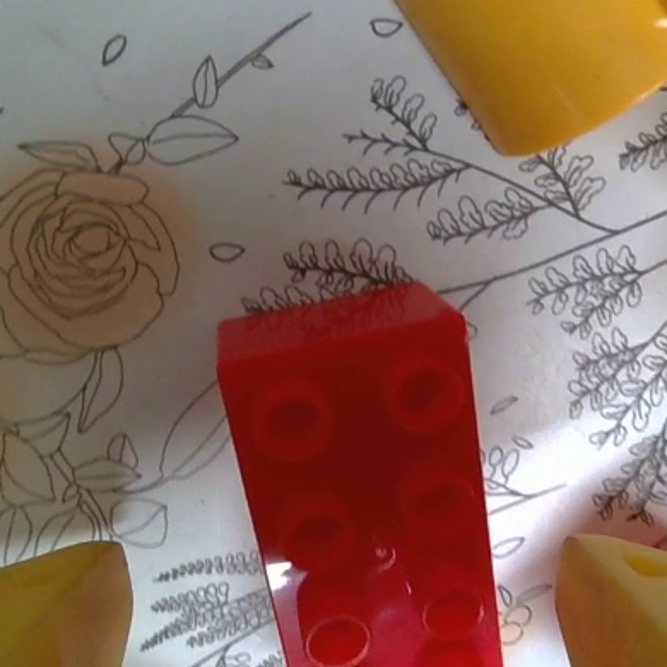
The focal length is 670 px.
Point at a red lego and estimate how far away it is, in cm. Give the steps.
Position in the image: (348, 392)
Opposite edges: (259, 540), (483, 494)
Span in pixels = sqrt((483 - 259)^2 + (540 - 494)^2) = 229 px
Actual span ≈ 3.1 cm
Depth = focal length * actual span / span in pixels = 670 * 3.1 / 229 = 9.1 cm
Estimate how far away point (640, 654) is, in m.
0.071
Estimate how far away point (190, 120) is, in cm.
8.9
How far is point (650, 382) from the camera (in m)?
0.112
